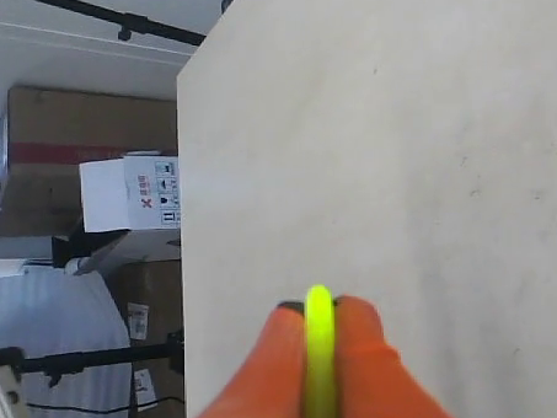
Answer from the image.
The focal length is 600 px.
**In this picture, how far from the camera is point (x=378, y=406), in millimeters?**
about 79 millimeters

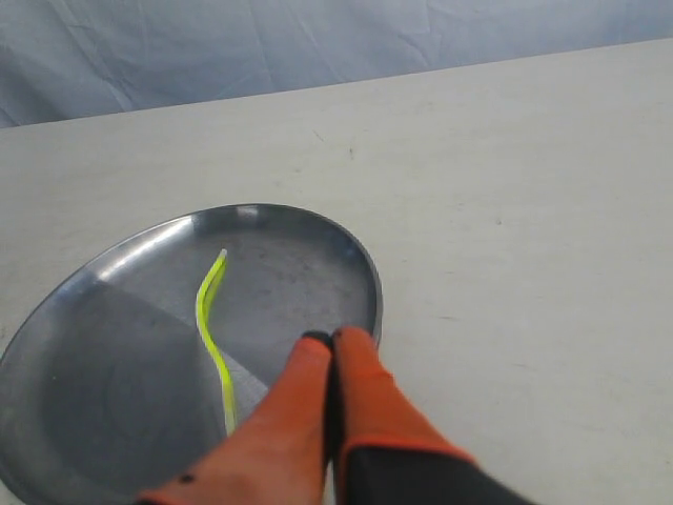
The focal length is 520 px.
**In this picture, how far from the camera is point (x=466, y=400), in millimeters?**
about 285 millimeters

